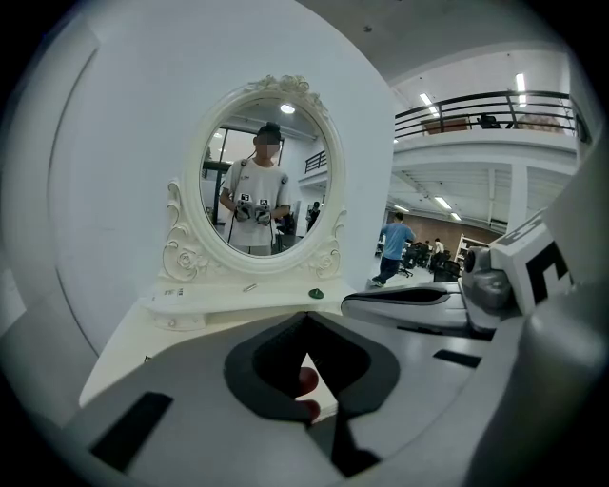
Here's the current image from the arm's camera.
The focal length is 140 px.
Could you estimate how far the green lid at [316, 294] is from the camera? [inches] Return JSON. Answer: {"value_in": 19.3}
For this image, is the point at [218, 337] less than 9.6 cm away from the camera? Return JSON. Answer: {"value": true}
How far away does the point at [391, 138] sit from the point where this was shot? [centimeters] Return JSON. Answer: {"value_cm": 65.1}
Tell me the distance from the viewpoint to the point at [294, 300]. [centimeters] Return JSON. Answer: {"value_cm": 45.2}
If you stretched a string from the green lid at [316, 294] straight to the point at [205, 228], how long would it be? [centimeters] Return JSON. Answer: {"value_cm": 41.9}
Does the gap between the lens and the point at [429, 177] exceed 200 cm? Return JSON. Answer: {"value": true}
